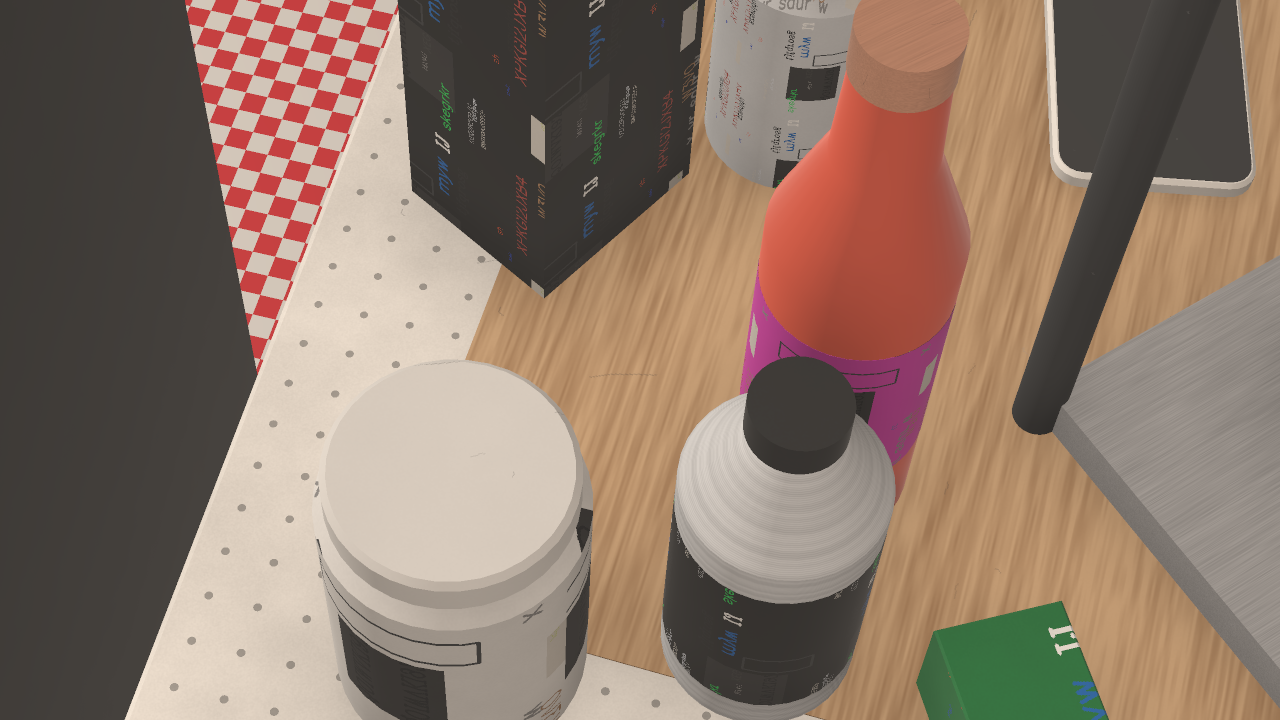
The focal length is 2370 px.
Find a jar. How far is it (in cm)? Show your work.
Position in the image: (455, 546)
Edge pixels: (316, 540), (591, 540)
Span in the image = 591 - 316 = 275 px
Real span ~ 7.7 cm
Depth = focal length * real span / span in the image = 2370 * 7.7 / 275 = 66.4 cm
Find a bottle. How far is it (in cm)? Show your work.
Position in the image: (873, 226)
Edge pixels: (767, 210), (966, 264)
Span in the image = sqrt((966 - 767)**2 + (264 - 210)**2) = 206 px
Real span ~ 5.9 cm
Depth = focal length * real span / span in the image = 2370 * 5.9 / 206 = 67.9 cm
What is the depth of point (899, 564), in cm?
78.5
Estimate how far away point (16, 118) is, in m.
1.12
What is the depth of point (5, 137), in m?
1.11
